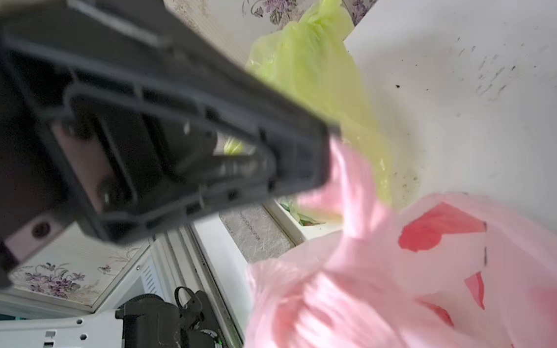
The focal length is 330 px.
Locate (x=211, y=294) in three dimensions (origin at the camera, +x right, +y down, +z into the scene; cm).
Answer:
(-10.6, 18.1, 51.4)

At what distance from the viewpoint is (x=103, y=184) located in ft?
0.32

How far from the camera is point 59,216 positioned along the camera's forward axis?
98 millimetres

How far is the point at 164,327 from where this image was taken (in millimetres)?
372

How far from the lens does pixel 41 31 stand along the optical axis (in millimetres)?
78

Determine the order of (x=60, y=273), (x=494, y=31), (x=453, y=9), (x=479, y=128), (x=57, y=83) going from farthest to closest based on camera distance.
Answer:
(x=60, y=273), (x=453, y=9), (x=494, y=31), (x=479, y=128), (x=57, y=83)

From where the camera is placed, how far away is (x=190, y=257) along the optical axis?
0.59m

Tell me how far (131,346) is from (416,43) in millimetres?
540

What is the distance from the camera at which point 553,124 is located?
351mm

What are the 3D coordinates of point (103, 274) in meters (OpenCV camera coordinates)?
(-0.366, 0.198, 0.681)

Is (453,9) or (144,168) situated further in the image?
(453,9)

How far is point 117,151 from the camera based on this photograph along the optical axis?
94 millimetres

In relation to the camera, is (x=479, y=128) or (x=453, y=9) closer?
(x=479, y=128)

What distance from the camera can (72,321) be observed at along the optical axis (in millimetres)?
342

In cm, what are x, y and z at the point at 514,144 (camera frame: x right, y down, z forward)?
(25.9, -2.9, 36.4)

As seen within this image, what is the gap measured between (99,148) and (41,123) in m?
0.01

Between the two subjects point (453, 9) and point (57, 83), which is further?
point (453, 9)

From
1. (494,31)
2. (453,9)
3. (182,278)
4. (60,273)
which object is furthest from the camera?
(60,273)

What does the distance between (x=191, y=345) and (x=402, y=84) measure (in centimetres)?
44.9

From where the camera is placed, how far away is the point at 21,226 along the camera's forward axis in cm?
9.0

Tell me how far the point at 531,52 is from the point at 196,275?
0.56 metres

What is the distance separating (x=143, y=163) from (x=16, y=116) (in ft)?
0.10

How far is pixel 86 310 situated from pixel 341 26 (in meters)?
0.70
